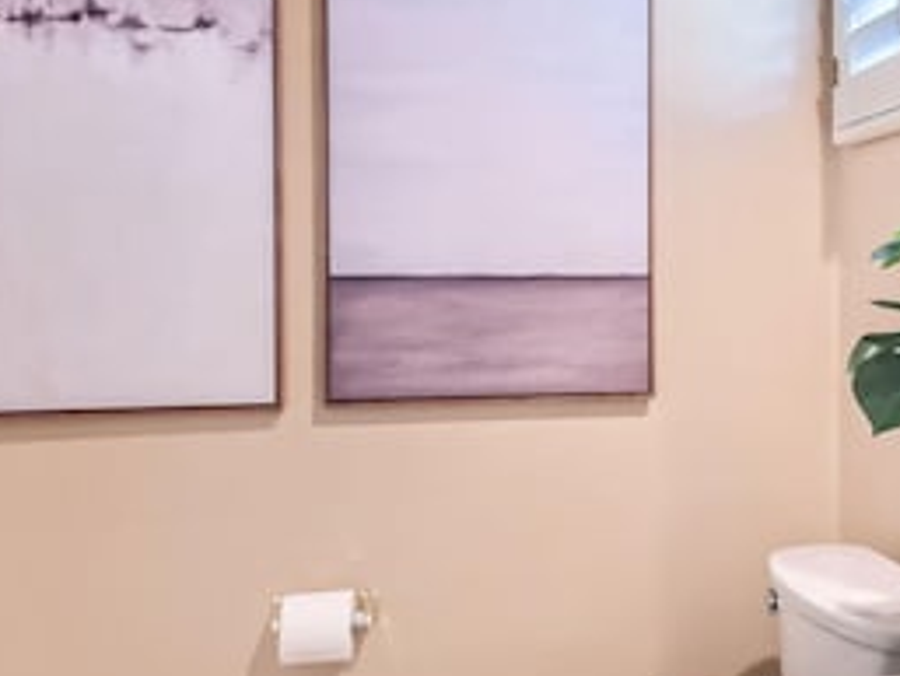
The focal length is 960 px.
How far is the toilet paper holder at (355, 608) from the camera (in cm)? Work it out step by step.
Endpoints: (271, 606), (375, 611)
Physical size ≈ 18.7 cm
Size in pixels = √((375 − 271)² + (611 − 606)²) = 104 px
Distance from the camera = focal length × physical size ÷ size in pixels = 960 × 18.7 ÷ 104 = 172.6 cm
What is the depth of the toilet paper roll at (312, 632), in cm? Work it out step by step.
Endpoints: (271, 629), (361, 629)
Physical size ≈ 15.6 cm
Size in pixels = 361 − 271 = 90 px
Distance from the camera = focal length × physical size ÷ size in pixels = 960 × 15.6 ÷ 90 = 166.4 cm
